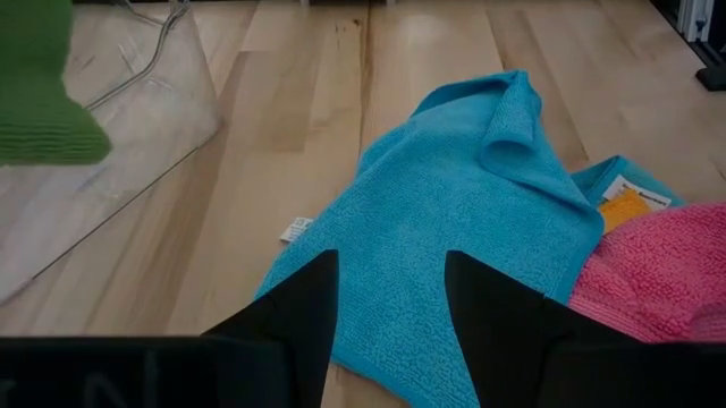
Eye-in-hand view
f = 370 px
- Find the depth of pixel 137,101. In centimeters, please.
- approximately 36 centimeters
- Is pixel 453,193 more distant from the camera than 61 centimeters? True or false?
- false
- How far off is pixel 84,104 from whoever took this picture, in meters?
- approximately 0.36 meters
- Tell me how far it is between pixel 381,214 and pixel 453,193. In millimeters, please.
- approximately 51 millimeters
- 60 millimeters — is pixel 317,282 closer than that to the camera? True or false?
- false
